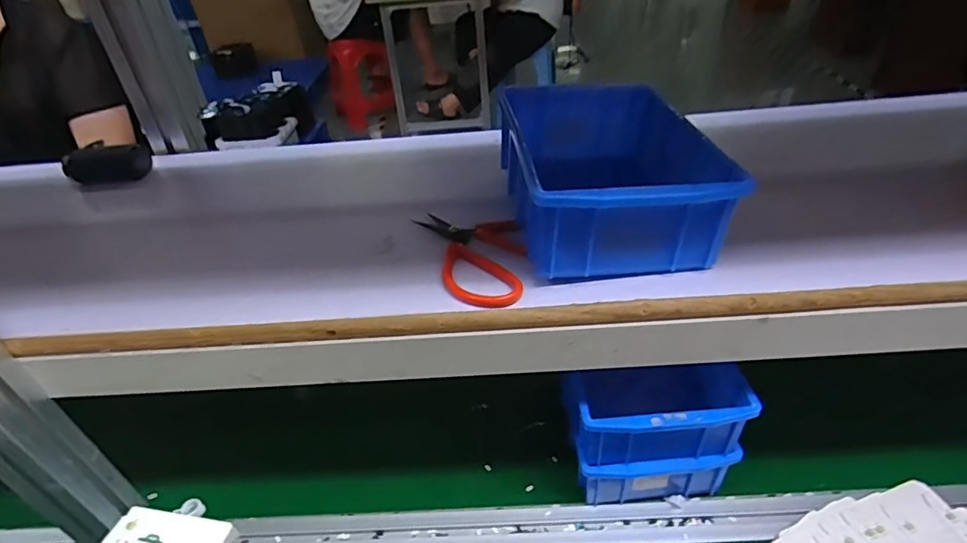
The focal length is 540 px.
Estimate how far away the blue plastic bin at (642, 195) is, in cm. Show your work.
Edges: (508, 184), (754, 184)
Actual size ≈ 18.4 cm
Apparent size = 754 - 508 = 246 px
Distance from the camera = focal length * actual size / apparent size = 540 * 18.4 / 246 = 40.4 cm
